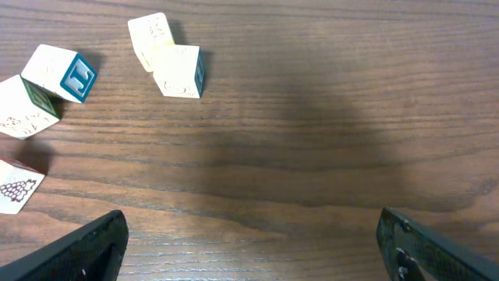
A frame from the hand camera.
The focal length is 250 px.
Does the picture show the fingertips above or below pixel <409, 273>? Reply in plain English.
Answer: The fingertips appear above pixel <409, 273> in the picture.
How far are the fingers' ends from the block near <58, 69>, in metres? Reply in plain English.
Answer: The block near <58, 69> sits 0.182 metres from the gripper's fingertips.
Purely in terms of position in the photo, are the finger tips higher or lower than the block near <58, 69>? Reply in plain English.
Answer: The finger tips are lower in the photo.
